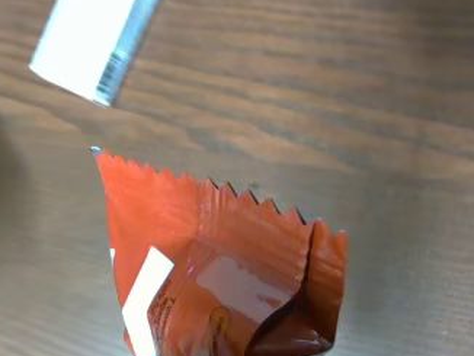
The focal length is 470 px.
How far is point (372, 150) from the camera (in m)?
0.258
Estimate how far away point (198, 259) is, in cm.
8.2
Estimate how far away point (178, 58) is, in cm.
29.5
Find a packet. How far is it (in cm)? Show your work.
Pixel: (244, 308)
Endpoints: (149, 323), (342, 294)
Size in the image = √((342 - 149)² + (323 - 294)²) = 195 px
Real size ≈ 3.3 cm
Distance = focal length × real size / size in the image = 470 × 3.3 / 195 = 8.0 cm
